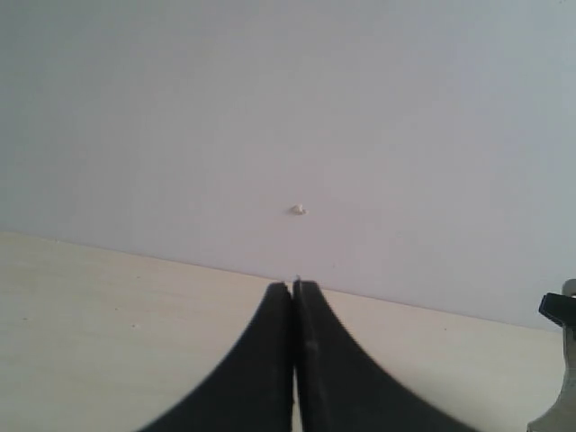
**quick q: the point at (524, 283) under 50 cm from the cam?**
no

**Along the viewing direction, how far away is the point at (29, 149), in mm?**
I'd say 599 mm.

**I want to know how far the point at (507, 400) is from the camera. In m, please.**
Roughly 0.544 m.

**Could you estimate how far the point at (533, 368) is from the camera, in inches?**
Depth: 25.1 in.

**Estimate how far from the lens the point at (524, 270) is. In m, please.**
0.706 m from the camera.

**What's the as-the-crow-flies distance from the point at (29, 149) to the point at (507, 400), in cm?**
Around 68.9 cm, point to point.

